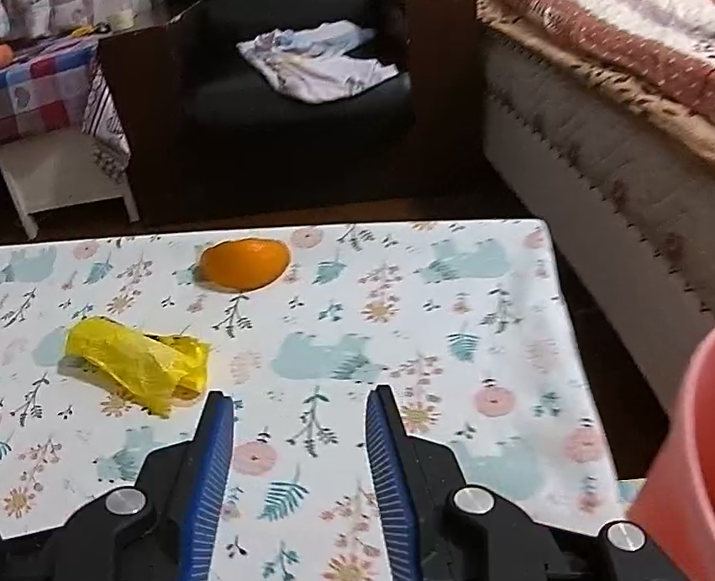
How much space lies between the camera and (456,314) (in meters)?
0.32

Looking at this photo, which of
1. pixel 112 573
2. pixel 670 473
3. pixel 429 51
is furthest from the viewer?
pixel 429 51

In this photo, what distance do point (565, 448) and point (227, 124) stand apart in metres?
1.09

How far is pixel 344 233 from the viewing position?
0.38 metres

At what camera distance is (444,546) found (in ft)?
0.24

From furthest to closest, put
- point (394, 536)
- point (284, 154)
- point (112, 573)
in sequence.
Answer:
1. point (284, 154)
2. point (394, 536)
3. point (112, 573)

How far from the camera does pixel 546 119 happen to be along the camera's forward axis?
0.95 m

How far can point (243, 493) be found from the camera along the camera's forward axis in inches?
9.12

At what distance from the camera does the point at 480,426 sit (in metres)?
0.26

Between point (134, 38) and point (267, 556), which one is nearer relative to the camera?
point (267, 556)

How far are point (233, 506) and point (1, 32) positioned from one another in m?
1.55

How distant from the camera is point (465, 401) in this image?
270mm

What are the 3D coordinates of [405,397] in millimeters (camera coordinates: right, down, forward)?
(26, 57, 275)

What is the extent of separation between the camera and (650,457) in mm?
738

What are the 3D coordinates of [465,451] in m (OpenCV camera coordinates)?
(0.055, 0.080, 0.246)

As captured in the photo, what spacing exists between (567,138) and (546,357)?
73.5 centimetres

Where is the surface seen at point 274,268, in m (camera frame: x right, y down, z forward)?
(-0.057, -0.015, 0.352)

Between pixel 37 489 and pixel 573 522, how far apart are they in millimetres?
271

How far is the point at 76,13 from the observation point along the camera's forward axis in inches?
52.72

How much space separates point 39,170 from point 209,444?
4.794 ft

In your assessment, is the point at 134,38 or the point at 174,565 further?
the point at 134,38

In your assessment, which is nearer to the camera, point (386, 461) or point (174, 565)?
point (174, 565)

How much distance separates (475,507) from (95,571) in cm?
5.9
